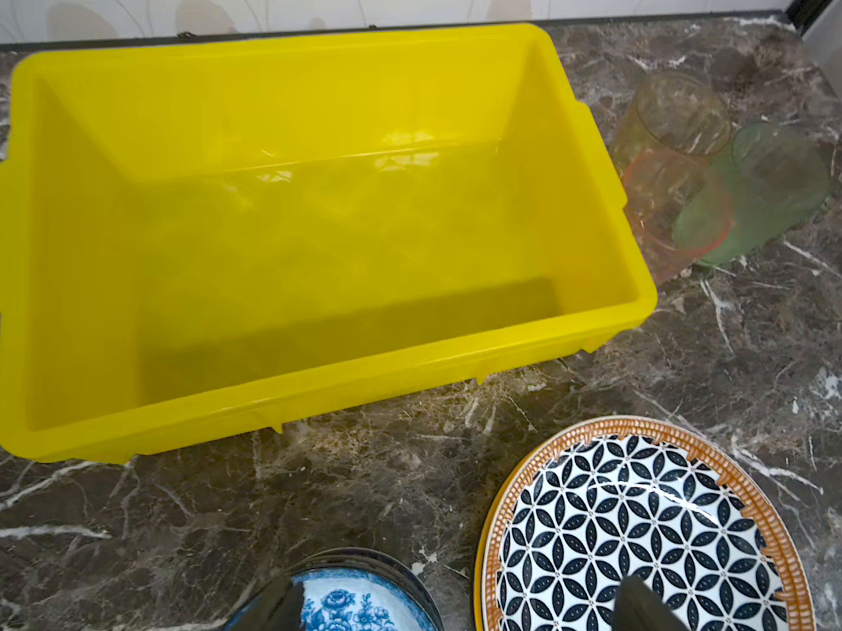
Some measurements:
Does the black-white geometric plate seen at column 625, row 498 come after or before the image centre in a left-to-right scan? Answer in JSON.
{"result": "after"}
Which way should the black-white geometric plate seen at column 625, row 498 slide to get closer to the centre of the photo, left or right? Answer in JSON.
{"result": "left"}
